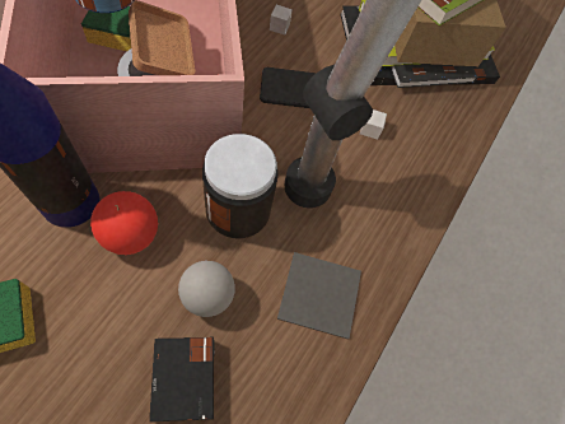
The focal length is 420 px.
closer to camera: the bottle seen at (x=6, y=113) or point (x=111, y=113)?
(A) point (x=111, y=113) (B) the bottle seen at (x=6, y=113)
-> (B) the bottle seen at (x=6, y=113)
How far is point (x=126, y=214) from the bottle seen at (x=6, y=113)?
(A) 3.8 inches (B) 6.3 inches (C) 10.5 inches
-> (B) 6.3 inches
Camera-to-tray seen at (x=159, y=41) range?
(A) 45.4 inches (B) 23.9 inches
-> (B) 23.9 inches
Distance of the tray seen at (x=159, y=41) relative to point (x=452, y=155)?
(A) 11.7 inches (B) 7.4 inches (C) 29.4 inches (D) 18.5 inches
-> (D) 18.5 inches
